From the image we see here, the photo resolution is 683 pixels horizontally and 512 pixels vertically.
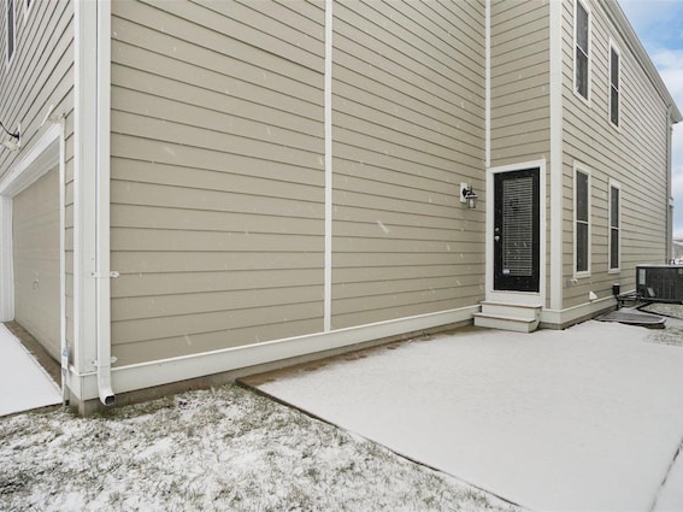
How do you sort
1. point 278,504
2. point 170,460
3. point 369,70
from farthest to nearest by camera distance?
1. point 369,70
2. point 170,460
3. point 278,504

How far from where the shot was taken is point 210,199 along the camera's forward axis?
9.67 feet

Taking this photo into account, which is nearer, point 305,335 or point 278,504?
point 278,504

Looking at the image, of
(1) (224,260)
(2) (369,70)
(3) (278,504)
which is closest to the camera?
(3) (278,504)

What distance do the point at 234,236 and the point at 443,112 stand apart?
3387mm

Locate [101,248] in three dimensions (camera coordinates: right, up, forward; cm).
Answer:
(-143, 4, 245)

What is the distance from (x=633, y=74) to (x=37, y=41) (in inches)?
381

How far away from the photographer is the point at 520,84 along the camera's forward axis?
5.50 metres

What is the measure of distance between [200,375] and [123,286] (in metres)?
0.82

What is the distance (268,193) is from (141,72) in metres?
1.18

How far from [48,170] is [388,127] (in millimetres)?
3319

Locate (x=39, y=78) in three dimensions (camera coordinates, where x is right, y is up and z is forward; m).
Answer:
(-2.53, 1.48, 3.43)

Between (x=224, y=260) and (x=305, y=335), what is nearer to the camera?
(x=224, y=260)

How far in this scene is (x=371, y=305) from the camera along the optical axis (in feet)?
13.8

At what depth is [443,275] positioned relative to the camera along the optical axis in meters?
5.15

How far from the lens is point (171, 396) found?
106 inches

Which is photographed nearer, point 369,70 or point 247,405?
point 247,405

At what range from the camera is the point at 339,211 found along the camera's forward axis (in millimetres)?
3898

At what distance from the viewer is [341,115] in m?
3.93

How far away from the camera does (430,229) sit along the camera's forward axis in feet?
16.3

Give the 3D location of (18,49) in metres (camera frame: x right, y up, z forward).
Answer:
(-3.40, 2.17, 4.31)

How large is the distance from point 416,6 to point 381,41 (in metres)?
0.90

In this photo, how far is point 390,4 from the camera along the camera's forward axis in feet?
14.7
